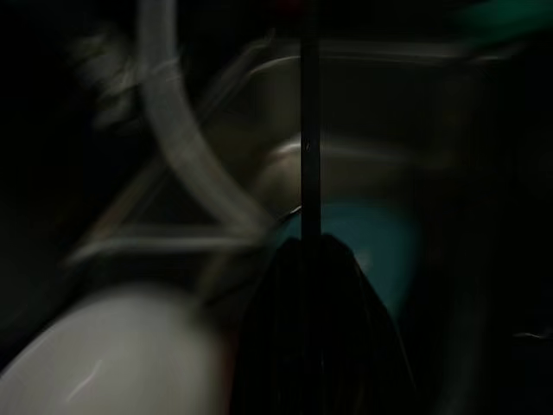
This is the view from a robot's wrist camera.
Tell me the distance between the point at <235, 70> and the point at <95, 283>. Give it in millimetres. 383 mm
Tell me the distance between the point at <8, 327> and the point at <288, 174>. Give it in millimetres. 471 mm
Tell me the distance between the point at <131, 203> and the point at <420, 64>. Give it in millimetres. 442 mm
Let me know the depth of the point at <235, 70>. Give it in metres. 0.569 m
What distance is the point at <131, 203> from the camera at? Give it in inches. 16.6 in
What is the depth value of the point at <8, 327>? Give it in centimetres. 29.0 cm
